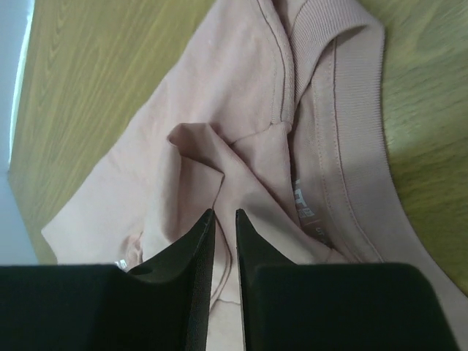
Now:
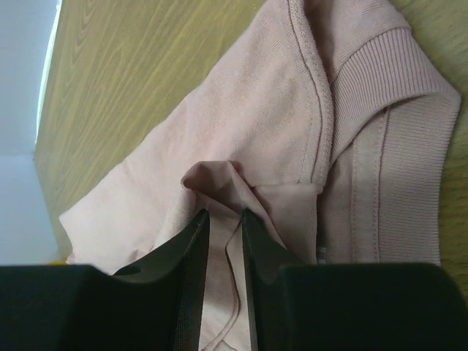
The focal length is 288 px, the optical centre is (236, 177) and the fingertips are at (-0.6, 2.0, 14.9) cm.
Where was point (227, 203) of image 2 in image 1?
[210, 163]
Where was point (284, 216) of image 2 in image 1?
[261, 160]
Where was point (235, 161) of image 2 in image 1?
[215, 122]
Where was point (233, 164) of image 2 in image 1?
[212, 126]
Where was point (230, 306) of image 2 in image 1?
[223, 261]
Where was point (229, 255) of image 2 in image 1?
[217, 214]
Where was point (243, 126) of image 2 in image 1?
[219, 89]
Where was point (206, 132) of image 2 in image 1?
[187, 103]
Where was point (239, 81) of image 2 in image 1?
[213, 49]
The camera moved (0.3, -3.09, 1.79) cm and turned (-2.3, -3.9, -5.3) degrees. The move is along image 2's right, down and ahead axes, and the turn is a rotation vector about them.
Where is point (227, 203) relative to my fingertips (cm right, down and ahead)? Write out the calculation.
Match in image 1: (210, 163)
Lens distortion: small
Corrected for the turn = (210, 163) rotated by (2.3, 3.9, 5.3) degrees = (232, 150)
Parallax in y = 150 − 203 = -53 px
Pixels from centre = 150 − 177 = -27 px
Depth = (focal length × move down − pixels from centre × move ahead) / parallax = (288 × (-3.09) − (-27) × 1.79) / (-53) = (-889.92 − (-48.33)) / (-53) = -841.59 / (-53) = 15.9 cm
Right of the camera = (x − centre x) × depth / focal length = (227 − 236) × 15.9 / 288 = -0.5 cm
Down from the camera = (y − centre y) × depth / focal length = (203 − 177) × 15.9 / 288 = 1.4 cm
From the fingertips = (right, down, depth) − fingertips = (-0.5, 1.4, 15.9) − (-0.6, 2.0, 14.9) = (0.1, -0.6, 1.0) cm
Between the fingers? maybe
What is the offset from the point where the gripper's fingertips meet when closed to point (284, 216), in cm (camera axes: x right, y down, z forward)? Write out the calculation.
Match in image 1: (261, 160)
Lens distortion: small
Corrected for the turn = (261, 160) rotated by (2.3, 3.9, 5.3) degrees = (283, 152)
Parallax in y = 152 − 216 = -64 px
Pixels from centre = 152 − 177 = -25 px
Depth = (focal length × move down − pixels from centre × move ahead) / parallax = (288 × (-3.09) − (-25) × 1.79) / (-64) = (-889.92 − (-44.75)) / (-64) = -845.17 / (-64) = 13.2 cm
Right of the camera = (x − centre x) × depth / focal length = (284 − 236) × 13.2 / 288 = 2.2 cm
Down from the camera = (y − centre y) × depth / focal length = (216 − 177) × 13.2 / 288 = 1.8 cm
From the fingertips = (right, down, depth) − fingertips = (2.2, 1.8, 13.2) − (-0.6, 2.0, 14.9) = (2.8, -0.2, -1.7) cm
Between the fingers? maybe
